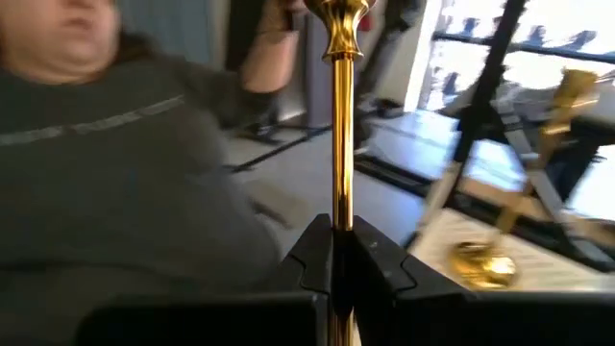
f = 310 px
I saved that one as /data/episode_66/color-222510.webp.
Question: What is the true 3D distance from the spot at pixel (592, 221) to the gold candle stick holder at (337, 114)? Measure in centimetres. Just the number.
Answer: 81

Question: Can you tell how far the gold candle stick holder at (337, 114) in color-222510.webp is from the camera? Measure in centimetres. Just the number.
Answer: 9

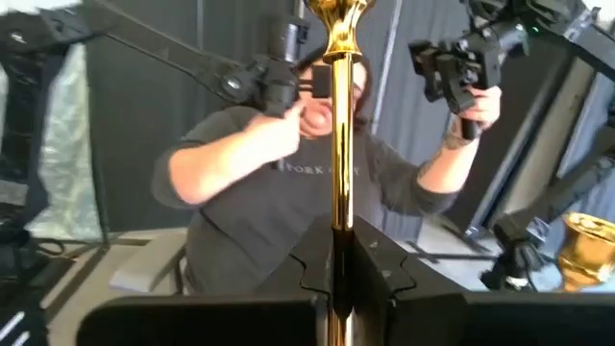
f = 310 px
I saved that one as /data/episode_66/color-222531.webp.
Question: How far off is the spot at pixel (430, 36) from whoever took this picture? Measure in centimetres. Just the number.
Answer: 188

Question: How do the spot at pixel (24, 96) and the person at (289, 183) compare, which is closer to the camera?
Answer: spot at pixel (24, 96)

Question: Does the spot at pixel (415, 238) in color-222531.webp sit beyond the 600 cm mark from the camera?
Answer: no

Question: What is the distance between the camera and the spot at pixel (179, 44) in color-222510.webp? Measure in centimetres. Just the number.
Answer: 183

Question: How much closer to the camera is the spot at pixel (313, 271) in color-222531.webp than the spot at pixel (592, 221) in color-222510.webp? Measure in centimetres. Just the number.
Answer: 58

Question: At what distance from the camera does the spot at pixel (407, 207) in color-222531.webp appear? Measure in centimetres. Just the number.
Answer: 81

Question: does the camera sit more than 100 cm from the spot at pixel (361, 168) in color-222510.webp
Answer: no

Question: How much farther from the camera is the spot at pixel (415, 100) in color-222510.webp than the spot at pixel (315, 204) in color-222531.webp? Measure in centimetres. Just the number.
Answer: 272

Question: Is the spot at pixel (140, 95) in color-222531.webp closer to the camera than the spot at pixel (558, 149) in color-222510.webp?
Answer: no

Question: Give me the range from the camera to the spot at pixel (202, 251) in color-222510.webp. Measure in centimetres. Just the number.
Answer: 51

